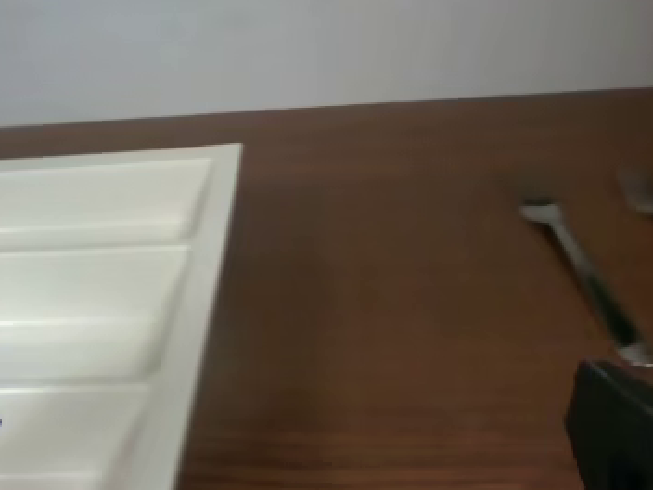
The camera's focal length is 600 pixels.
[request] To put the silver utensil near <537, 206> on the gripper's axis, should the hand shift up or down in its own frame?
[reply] down
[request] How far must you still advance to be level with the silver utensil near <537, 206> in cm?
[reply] 30.9 cm
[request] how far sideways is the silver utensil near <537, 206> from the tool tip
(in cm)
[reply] right by 18.6 cm
